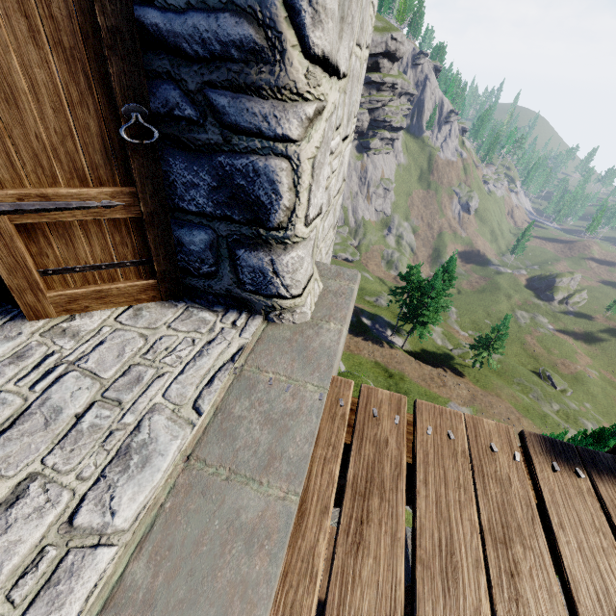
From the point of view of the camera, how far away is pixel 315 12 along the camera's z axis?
43.2 inches

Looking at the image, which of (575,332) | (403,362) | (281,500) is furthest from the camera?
(575,332)

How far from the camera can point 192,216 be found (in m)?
1.67

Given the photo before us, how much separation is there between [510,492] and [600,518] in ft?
1.20

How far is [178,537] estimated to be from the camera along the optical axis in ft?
3.56

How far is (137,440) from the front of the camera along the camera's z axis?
1.30m

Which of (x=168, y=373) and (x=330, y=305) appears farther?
(x=330, y=305)

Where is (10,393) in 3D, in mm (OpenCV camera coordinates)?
(-1365, 390, 1411)

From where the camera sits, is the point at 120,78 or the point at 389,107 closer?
the point at 120,78

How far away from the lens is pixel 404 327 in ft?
171

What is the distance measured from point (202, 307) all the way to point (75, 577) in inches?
53.0

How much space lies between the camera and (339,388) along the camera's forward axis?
5.50ft

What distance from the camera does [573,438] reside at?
14773 millimetres

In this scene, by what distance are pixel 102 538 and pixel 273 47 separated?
1842mm

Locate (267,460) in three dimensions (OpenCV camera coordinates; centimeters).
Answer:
(-18, 66, 133)

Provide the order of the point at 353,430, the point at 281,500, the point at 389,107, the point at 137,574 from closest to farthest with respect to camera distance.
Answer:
the point at 137,574, the point at 281,500, the point at 353,430, the point at 389,107

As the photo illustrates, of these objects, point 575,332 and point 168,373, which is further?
point 575,332

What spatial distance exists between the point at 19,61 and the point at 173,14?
609mm

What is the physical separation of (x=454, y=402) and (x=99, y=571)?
143 feet

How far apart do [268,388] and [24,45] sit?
1.70m

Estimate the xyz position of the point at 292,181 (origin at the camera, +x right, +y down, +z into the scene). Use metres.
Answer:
(-0.07, -0.60, 1.45)

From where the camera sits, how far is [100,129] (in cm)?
138

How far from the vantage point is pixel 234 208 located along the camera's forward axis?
1.58 metres
